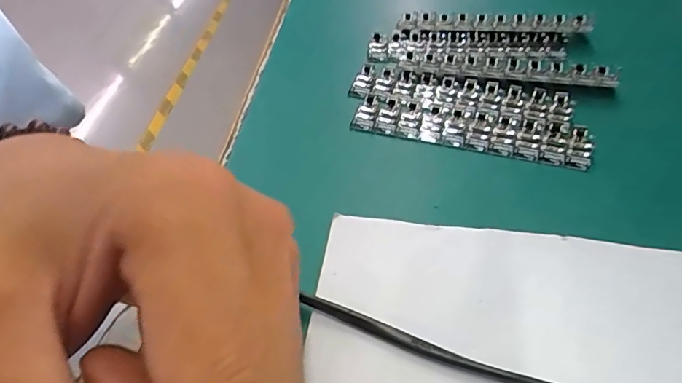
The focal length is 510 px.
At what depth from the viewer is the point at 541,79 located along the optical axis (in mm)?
262

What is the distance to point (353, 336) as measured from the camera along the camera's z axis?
17.3 cm

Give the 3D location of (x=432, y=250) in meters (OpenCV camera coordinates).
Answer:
(0.037, 0.024, 0.206)

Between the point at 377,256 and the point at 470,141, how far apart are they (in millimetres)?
72

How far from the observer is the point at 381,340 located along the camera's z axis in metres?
0.171

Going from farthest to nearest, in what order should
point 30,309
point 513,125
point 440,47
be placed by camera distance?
point 440,47
point 513,125
point 30,309

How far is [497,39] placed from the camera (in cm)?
29.3

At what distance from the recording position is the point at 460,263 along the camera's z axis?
0.206 meters

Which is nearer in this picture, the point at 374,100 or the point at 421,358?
the point at 421,358

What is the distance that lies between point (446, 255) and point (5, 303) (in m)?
0.150

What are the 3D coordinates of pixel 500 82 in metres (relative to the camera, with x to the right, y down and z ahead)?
(0.081, -0.056, 0.261)

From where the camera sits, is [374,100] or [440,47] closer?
[374,100]

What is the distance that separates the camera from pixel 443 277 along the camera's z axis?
0.699ft

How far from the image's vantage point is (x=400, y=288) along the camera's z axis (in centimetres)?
22.1

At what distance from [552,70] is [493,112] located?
47 mm

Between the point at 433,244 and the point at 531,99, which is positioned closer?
the point at 433,244

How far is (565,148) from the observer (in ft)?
0.750

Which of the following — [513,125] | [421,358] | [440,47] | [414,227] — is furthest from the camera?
[440,47]

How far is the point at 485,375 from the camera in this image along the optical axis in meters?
0.159

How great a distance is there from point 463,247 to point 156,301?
134mm

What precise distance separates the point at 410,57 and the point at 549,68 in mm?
74

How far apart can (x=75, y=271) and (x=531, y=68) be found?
0.787 feet

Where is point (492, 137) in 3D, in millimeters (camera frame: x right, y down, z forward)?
(71, -25, 238)
